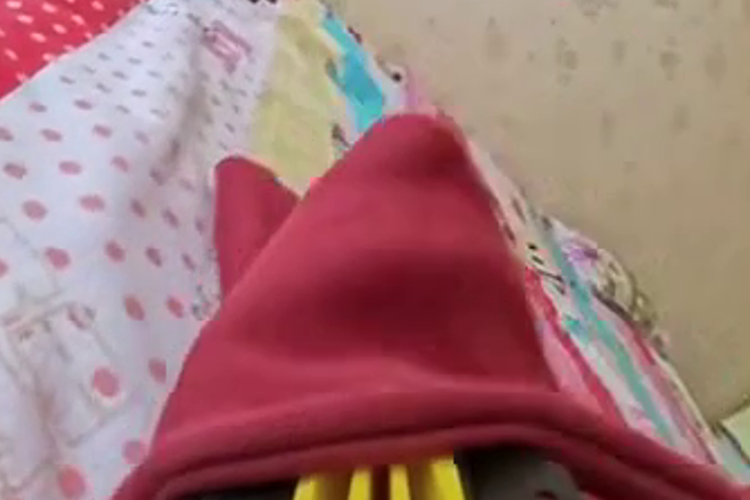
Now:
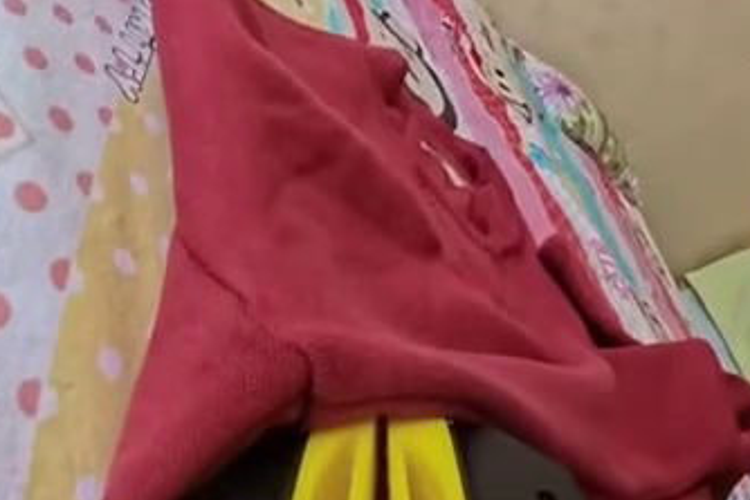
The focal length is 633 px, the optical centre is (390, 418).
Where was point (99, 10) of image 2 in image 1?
[184, 246]
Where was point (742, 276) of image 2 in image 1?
out of view
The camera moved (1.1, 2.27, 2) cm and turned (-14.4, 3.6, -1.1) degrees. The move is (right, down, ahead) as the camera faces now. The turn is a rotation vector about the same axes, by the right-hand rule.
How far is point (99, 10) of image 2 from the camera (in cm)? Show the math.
In image 1: (184, 246)
Lens distortion: too large to triangulate
Depth by eye ≈ 19.1 cm
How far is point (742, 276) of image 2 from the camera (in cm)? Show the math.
In image 1: out of view, so can't triangulate
Depth by eye ≈ 222.7 cm
